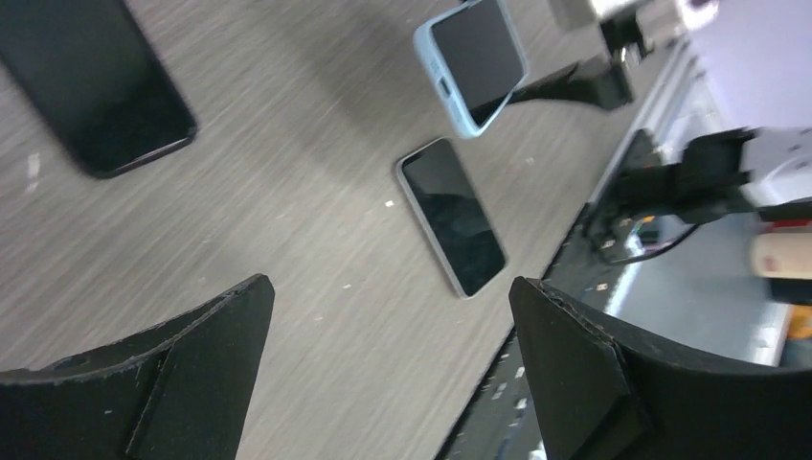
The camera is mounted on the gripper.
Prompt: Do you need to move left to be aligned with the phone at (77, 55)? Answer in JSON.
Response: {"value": true}

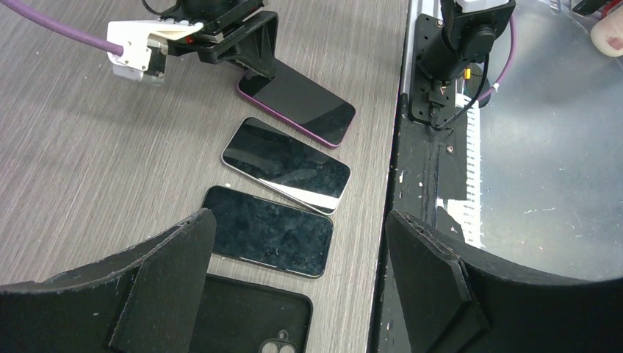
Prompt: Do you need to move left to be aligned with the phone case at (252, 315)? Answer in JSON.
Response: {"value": true}

